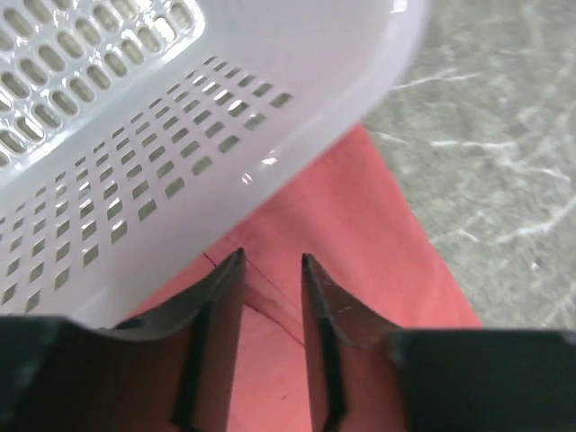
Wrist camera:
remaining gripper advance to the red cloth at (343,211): 74mm
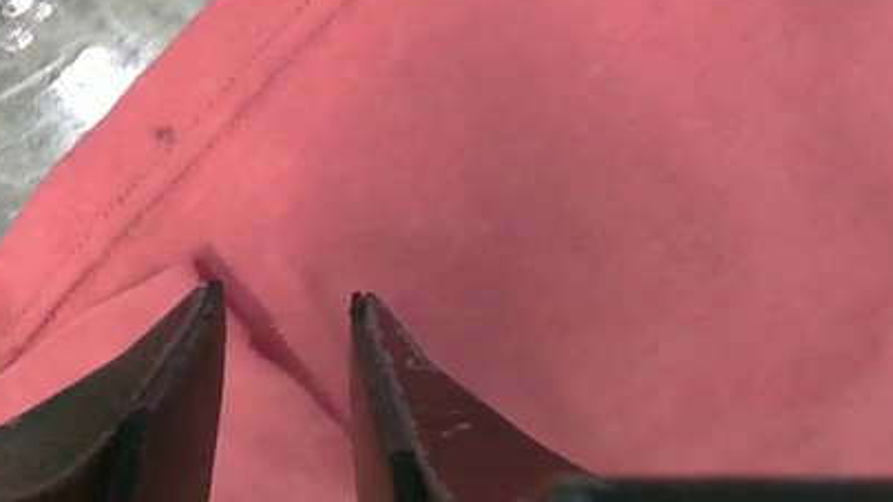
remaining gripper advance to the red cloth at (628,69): 48mm
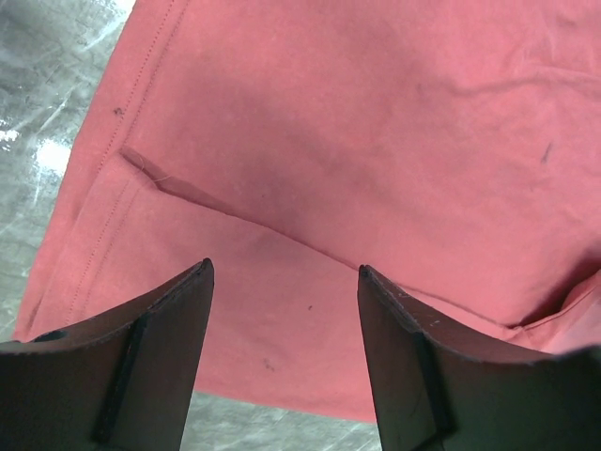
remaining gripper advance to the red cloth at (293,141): 94mm
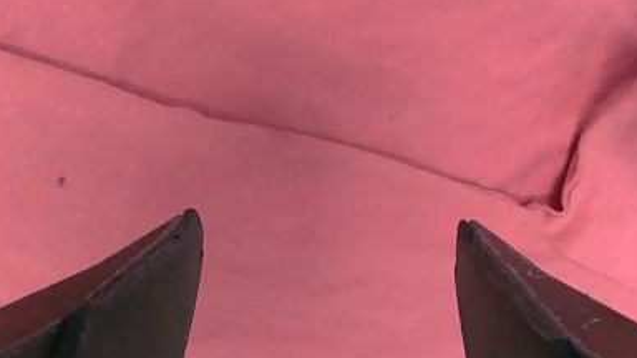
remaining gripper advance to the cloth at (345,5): 133mm
